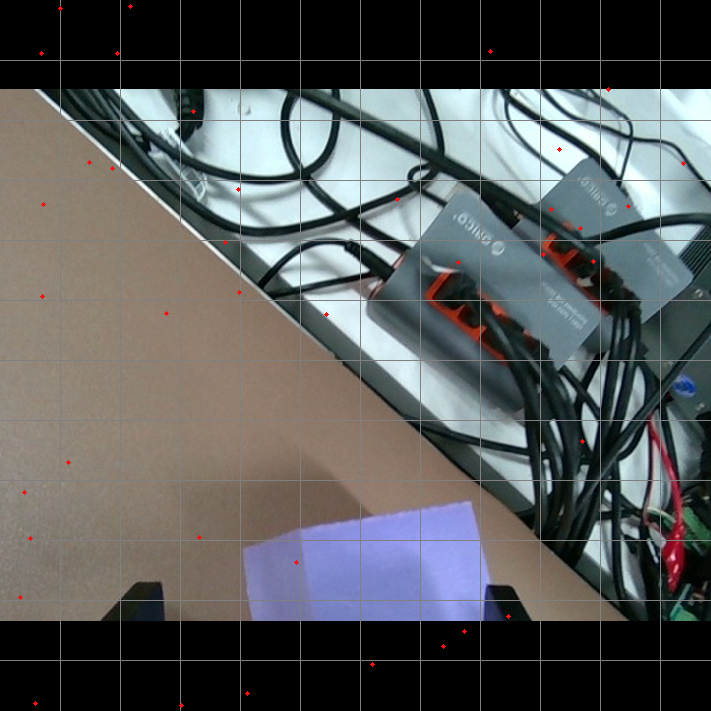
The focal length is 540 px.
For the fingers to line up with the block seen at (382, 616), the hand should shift 17 millimeters right.
